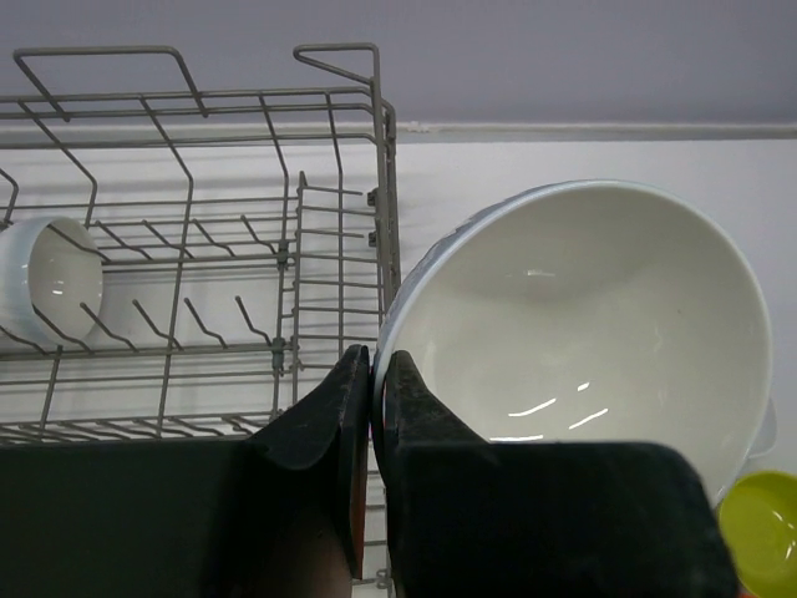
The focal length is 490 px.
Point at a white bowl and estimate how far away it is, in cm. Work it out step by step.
Pixel: (47, 273)
Edges: (51, 217), (51, 345)
Size in the image = 345 - 217 = 128 px
Actual size ≈ 11.2 cm
Depth = focal length · actual size / size in the image = 490 · 11.2 / 128 = 42.9 cm
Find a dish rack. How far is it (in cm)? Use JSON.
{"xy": [247, 249], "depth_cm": 53.8}
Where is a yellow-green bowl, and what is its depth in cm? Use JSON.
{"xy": [760, 507], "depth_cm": 46.0}
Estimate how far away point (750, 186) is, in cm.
59.9
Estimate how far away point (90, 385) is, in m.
0.476
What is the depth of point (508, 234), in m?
0.140
